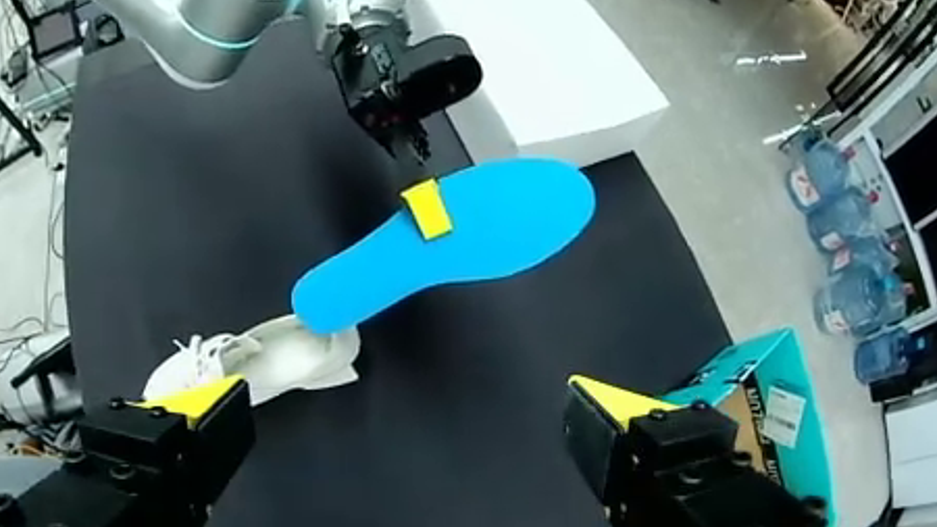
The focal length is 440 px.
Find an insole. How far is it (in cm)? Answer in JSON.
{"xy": [519, 211], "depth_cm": 31.7}
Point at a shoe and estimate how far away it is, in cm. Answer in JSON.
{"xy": [280, 357], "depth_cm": 48.2}
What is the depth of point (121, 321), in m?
0.513
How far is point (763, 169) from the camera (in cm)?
183.0
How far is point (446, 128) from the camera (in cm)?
69.2
